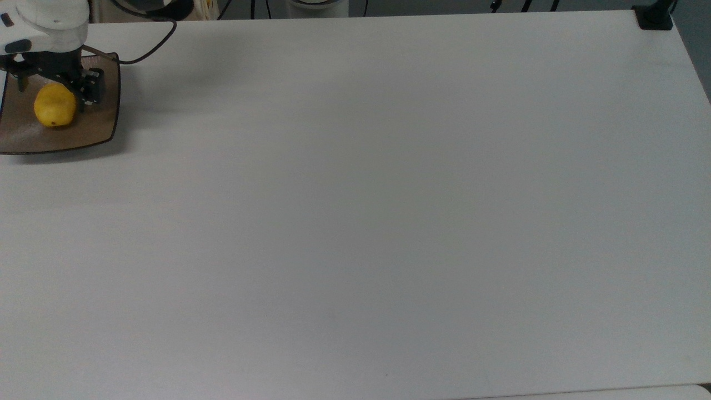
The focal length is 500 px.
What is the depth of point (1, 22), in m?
0.647
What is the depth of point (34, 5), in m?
0.626
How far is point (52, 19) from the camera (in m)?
0.645
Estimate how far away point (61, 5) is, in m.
0.626
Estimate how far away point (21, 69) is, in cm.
77.4
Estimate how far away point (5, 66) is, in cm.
77.1
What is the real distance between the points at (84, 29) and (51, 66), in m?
0.085
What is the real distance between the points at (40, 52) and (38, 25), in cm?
6.3
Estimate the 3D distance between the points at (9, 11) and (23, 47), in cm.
4.7
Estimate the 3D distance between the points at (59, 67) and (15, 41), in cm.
8.4
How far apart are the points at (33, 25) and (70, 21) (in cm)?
4.5
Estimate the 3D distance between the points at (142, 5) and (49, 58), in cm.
15.6
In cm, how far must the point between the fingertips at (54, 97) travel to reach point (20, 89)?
4.8
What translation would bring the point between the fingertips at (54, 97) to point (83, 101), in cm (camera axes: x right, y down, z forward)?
5.6, 1.0, -1.1
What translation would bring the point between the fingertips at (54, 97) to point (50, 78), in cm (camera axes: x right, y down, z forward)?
2.9, -1.8, -5.7
